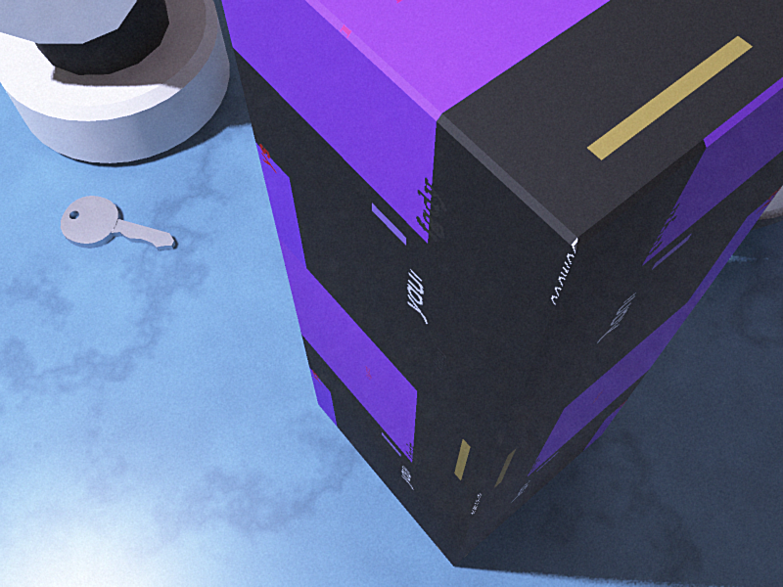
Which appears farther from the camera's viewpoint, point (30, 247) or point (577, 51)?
point (30, 247)

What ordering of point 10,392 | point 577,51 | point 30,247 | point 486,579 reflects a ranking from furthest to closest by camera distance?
point 30,247, point 10,392, point 486,579, point 577,51

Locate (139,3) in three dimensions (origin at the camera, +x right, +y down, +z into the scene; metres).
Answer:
(-0.094, -0.108, 0.309)

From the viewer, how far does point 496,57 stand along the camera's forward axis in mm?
101

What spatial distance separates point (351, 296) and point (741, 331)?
19.6cm

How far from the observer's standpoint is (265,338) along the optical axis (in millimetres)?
310

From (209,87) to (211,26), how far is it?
0.079ft

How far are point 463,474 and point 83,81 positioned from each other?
0.23m

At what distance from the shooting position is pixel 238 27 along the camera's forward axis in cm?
13.2

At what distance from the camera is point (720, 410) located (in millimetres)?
297

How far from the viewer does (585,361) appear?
0.15 m

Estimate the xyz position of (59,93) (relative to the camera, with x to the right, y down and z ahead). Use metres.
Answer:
(-0.128, -0.077, 0.320)

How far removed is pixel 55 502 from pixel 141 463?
0.03 meters

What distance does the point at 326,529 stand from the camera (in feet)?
0.91

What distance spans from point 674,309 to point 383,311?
6.6 centimetres

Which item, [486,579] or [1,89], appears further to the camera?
[1,89]

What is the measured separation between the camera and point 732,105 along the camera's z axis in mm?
97

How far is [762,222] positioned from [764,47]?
8.52 inches

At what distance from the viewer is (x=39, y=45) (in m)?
0.32

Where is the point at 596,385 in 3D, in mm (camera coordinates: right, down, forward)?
(46, 21, 184)

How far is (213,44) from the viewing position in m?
0.34

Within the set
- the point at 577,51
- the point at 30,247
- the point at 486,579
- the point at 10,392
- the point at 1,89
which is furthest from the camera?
the point at 1,89

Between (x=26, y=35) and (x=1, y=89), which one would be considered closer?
(x=26, y=35)
